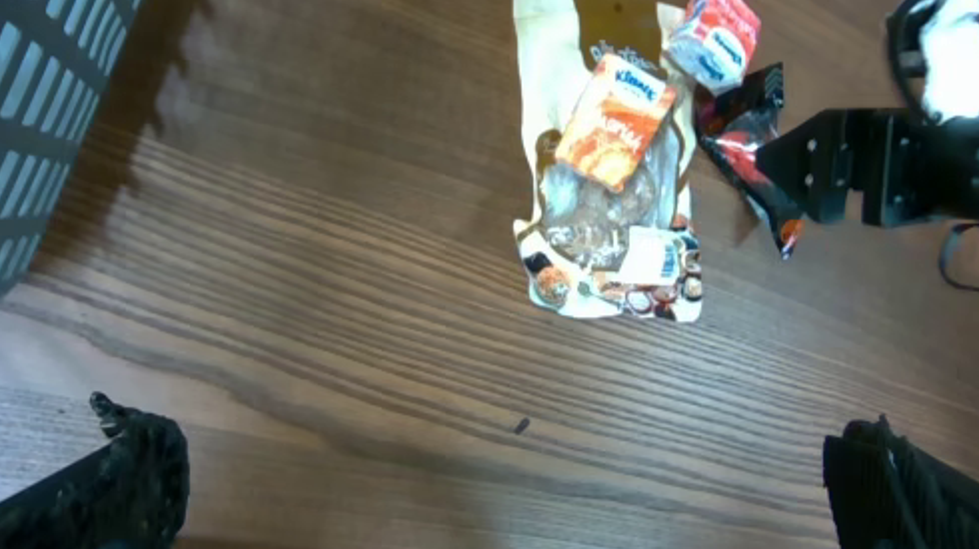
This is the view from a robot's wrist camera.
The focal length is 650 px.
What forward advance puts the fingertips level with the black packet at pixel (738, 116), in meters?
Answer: Approx. 0.385 m.
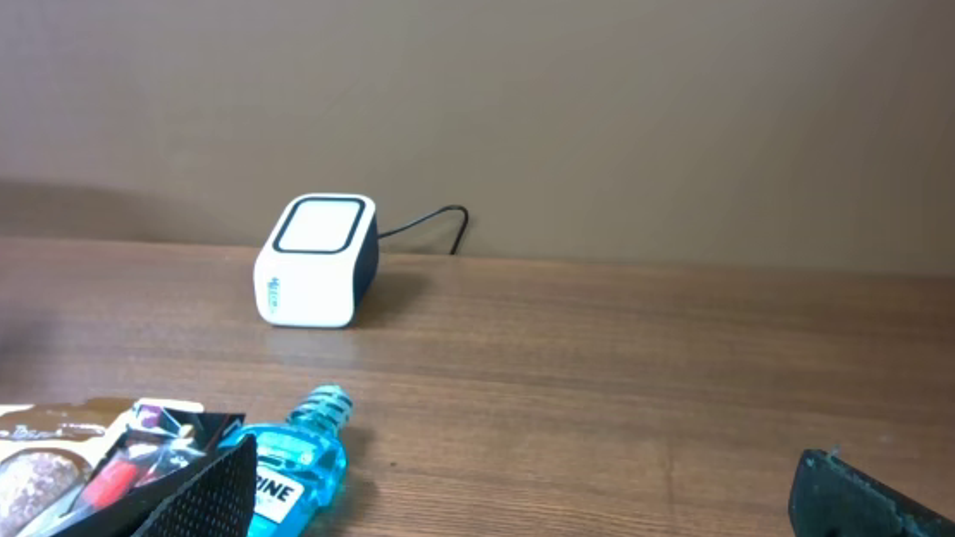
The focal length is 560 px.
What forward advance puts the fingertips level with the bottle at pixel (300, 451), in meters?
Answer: Approx. 0.162 m.
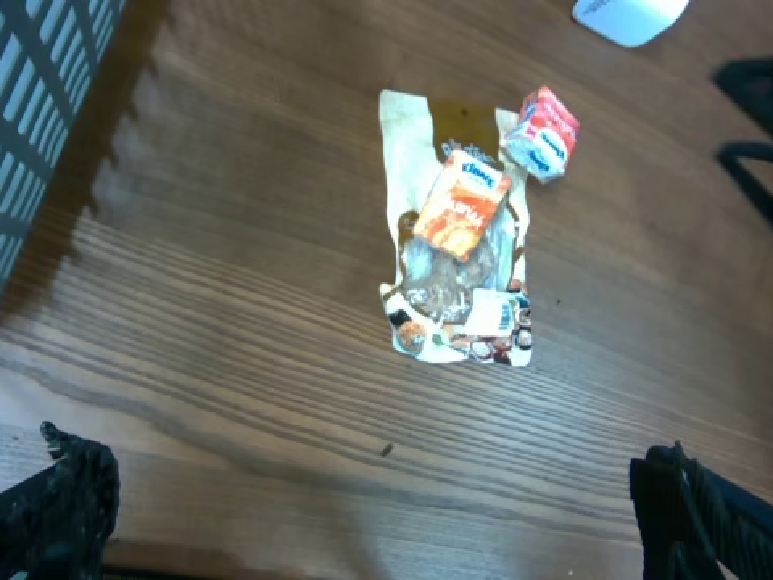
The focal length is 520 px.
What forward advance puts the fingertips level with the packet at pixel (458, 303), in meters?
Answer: Approx. 0.314 m.
